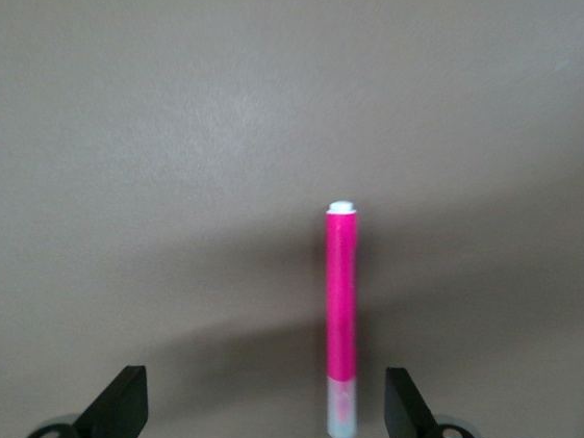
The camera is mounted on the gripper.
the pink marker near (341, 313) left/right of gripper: right
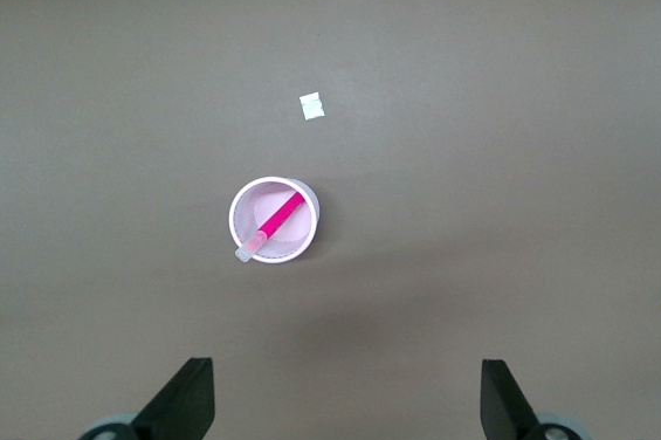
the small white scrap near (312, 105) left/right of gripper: left
